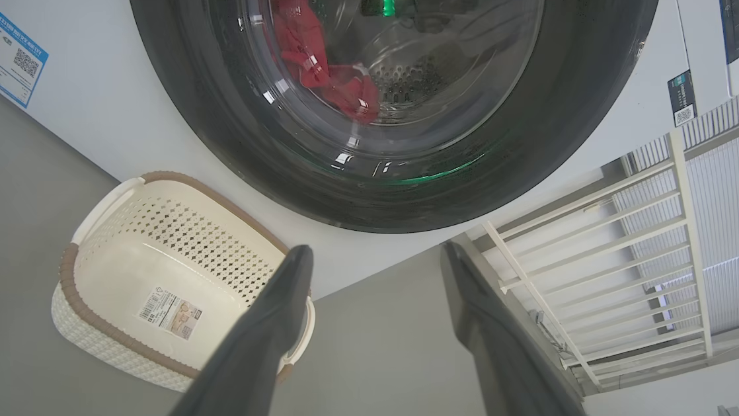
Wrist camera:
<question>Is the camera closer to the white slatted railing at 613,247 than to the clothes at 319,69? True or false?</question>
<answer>false</answer>
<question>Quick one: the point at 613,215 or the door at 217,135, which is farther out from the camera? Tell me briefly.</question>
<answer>It would be the point at 613,215.</answer>
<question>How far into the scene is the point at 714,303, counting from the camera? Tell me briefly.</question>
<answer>I'd estimate 182.7 cm.</answer>
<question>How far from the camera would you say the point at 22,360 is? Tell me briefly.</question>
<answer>It's about 32.7 cm away.</answer>
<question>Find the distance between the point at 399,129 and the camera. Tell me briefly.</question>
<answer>The depth is 44.5 cm.</answer>
